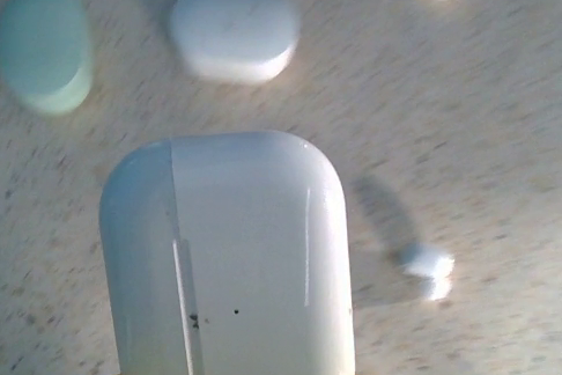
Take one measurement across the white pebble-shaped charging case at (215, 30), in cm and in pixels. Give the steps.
Actual span ~ 6.0 cm
Endpoints: (170, 22), (297, 45)
Span in the image = sqrt((297 - 170)**2 + (45 - 22)**2) = 129 px
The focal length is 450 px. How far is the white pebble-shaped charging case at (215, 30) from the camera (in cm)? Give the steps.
Distance = focal length * actual span / span in the image = 450 * 6.0 / 129 = 20.9 cm
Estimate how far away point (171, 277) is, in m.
0.073
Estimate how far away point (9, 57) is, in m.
0.206
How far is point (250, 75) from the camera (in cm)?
21.5
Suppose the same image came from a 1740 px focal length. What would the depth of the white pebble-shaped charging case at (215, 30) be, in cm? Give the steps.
Distance = focal length * actual span / span in the image = 1740 * 6.0 / 129 = 80.9 cm
